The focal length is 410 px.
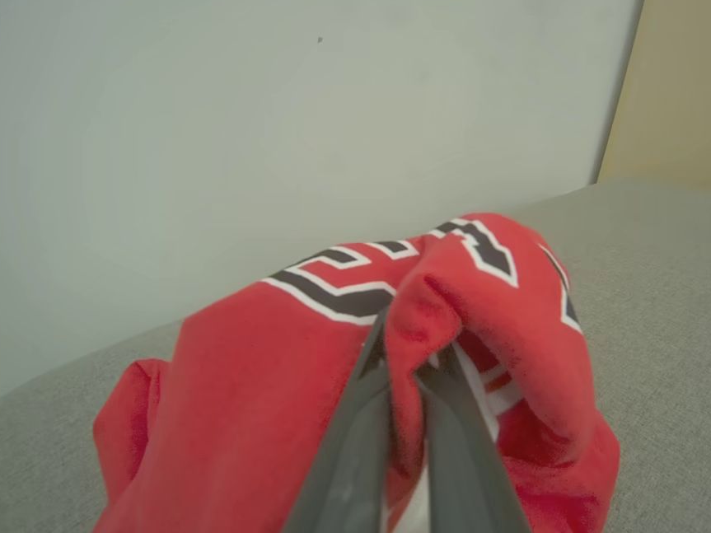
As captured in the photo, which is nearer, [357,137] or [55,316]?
[55,316]

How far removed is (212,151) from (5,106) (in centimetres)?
14.8

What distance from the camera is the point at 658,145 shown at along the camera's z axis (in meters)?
0.721

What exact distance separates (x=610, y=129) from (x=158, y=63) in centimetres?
81.9

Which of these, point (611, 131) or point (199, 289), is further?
point (611, 131)

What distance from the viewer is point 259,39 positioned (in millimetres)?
408

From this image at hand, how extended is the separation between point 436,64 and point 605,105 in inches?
18.55

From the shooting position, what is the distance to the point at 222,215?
0.452 meters

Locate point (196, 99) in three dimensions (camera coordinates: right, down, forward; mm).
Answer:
(-138, -147, 399)

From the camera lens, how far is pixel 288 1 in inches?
16.10

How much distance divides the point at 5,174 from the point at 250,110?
19.8cm

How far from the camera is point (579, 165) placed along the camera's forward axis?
788mm

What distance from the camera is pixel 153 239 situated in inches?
16.66

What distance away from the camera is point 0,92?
1.070 ft

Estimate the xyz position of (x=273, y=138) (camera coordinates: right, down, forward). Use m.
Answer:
(-0.081, -0.131, 0.451)

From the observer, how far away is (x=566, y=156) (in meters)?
0.746

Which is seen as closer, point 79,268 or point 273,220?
point 79,268

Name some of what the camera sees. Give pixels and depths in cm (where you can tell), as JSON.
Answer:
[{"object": "pale wall", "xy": [184, 102], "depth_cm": 39.5}, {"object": "red clothing", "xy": [242, 391]}]
